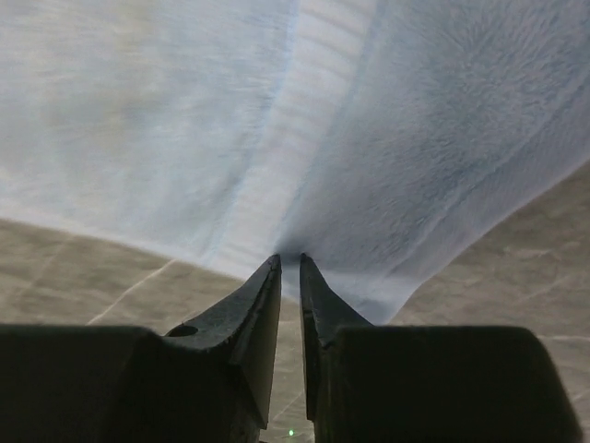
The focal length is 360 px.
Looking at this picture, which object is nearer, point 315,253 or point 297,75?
point 297,75

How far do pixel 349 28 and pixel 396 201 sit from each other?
61 mm

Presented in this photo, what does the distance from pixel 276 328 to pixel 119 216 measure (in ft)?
0.266

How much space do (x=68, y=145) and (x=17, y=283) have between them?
12.2 centimetres

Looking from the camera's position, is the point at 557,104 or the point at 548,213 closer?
the point at 557,104

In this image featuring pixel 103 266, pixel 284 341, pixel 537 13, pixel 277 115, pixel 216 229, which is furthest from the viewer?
pixel 284 341

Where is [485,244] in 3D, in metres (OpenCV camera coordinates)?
(0.073, 0.010, 0.143)

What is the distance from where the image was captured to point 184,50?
0.100 meters

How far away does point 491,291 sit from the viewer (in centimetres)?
16.4

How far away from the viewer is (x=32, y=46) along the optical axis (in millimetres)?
104

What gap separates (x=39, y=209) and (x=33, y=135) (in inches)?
1.61

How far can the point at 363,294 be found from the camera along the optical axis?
6.66 inches

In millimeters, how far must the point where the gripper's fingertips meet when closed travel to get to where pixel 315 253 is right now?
12

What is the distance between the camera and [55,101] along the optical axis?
11.6 centimetres

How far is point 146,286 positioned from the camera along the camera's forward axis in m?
0.188

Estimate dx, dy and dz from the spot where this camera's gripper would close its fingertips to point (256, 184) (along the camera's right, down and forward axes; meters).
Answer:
(-0.011, -0.031, -0.016)

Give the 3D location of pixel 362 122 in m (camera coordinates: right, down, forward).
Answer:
(0.018, -0.030, 0.110)

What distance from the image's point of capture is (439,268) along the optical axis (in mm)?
156

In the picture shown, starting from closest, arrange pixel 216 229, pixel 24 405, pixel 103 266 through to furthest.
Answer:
1. pixel 24 405
2. pixel 216 229
3. pixel 103 266

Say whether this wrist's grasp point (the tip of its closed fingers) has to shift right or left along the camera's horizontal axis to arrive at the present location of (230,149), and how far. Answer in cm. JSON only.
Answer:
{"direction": "left", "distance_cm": 1.9}

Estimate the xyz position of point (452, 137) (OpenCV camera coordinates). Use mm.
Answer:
(46, -25, 111)

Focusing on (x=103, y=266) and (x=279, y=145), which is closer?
(x=279, y=145)

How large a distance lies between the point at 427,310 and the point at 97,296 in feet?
0.586

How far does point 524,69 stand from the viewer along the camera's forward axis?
0.312 ft

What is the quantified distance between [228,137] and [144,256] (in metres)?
0.084

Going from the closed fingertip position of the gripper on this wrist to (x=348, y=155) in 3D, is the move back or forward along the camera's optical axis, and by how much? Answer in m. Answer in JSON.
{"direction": "back", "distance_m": 0.030}

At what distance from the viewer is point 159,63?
10.3cm
